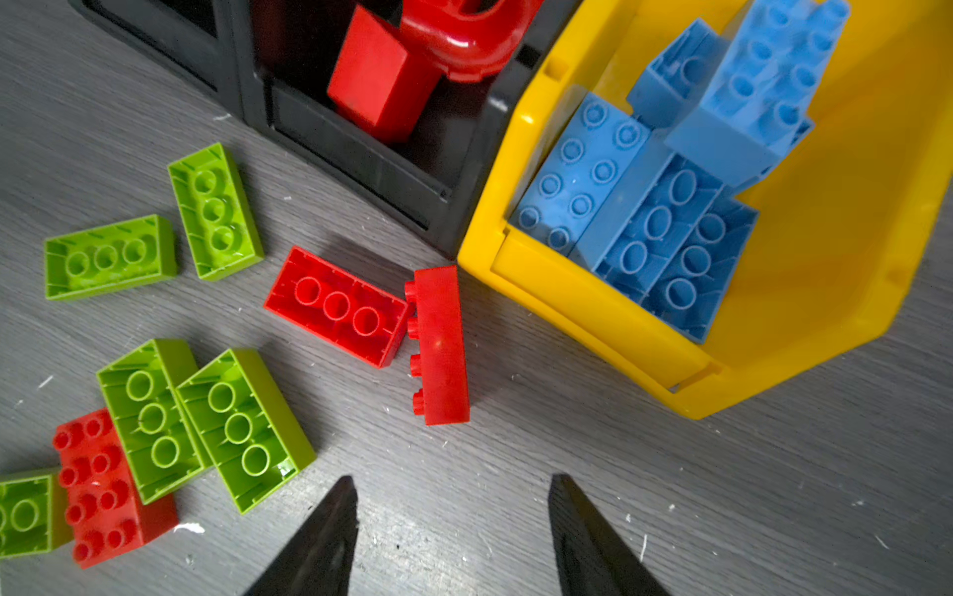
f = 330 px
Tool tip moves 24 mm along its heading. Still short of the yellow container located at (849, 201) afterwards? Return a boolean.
True
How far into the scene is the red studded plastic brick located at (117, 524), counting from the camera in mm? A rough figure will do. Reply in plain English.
Measured from the camera, the red studded plastic brick located at (117, 524) is 156 mm away.
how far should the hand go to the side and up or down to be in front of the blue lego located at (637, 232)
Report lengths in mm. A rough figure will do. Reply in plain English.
Aligning the claw with the blue lego located at (637, 232) in the gripper's own frame takes 77 mm right and 49 mm up.
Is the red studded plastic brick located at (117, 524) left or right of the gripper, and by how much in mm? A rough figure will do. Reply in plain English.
I need to move sideways to line up with the red studded plastic brick located at (117, 524), and the move is 157 mm left.
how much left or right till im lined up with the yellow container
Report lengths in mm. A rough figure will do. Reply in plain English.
The sideways correction needed to align the end effector with the yellow container is 137 mm right.
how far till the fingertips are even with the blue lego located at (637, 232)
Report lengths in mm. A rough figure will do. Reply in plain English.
In the gripper's forward direction, the gap from the tips to the blue lego located at (637, 232) measures 73 mm.
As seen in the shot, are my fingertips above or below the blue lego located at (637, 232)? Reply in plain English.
In the shot, the fingertips are below the blue lego located at (637, 232).
